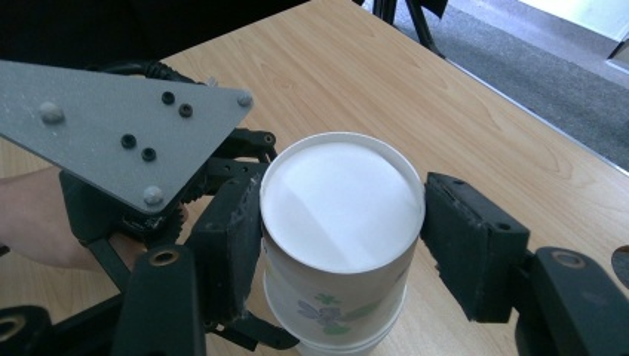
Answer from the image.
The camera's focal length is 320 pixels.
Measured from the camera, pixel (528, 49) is 55.1 in away.
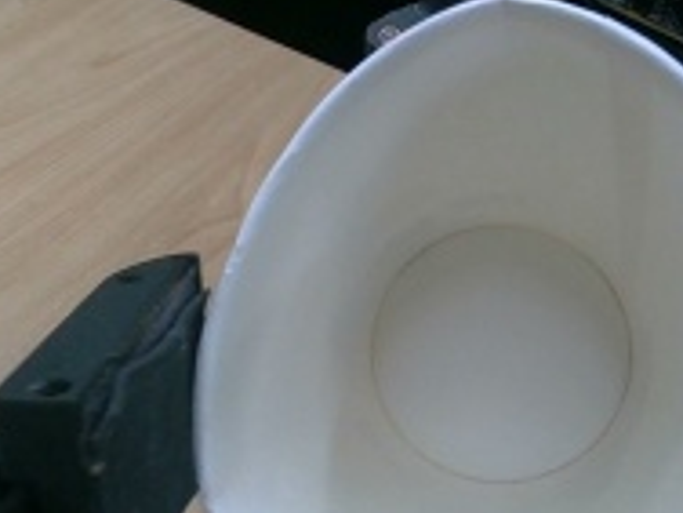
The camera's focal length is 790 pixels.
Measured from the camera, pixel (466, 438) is 5.4 in away.
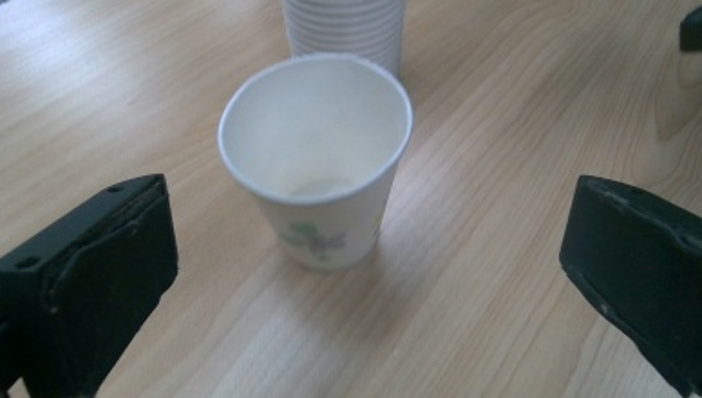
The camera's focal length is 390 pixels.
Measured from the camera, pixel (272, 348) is 7.0 in away.
